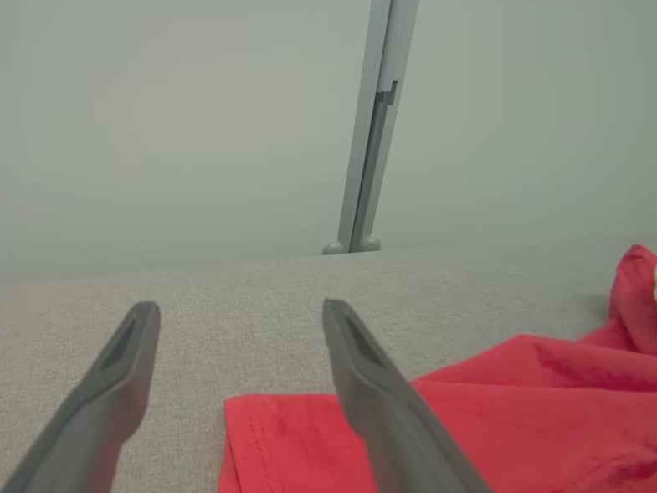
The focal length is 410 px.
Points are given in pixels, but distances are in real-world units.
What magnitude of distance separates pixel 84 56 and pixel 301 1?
0.958 feet

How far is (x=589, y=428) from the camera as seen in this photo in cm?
20.4

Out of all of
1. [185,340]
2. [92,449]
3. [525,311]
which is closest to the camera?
[92,449]

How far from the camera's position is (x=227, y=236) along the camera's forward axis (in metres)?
0.668

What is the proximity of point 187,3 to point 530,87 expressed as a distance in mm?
567

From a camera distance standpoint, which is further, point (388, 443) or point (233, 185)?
point (233, 185)

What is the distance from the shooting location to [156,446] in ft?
0.627

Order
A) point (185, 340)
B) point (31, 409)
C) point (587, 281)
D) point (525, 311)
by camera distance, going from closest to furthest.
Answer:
point (31, 409) < point (185, 340) < point (525, 311) < point (587, 281)

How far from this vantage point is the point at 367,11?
61.2cm

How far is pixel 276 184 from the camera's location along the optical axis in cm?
66.4

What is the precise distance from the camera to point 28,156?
496mm

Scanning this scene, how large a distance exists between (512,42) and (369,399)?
0.776 meters

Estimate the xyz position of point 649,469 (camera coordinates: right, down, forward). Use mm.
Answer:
(137, 96, 188)

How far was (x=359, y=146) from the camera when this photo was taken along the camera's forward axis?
700 millimetres

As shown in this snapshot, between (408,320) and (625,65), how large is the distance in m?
0.754

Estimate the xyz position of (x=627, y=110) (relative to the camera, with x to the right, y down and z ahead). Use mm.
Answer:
(538, -245, 859)

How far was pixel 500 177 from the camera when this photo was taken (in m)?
0.831

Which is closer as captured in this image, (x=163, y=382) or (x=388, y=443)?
(x=388, y=443)

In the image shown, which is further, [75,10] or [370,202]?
[370,202]

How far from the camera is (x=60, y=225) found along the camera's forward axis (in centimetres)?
54.7

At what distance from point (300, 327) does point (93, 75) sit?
44.2cm

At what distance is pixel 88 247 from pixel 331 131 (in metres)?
0.418

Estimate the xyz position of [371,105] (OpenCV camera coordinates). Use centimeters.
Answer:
(6.3, -21.9, 67.9)
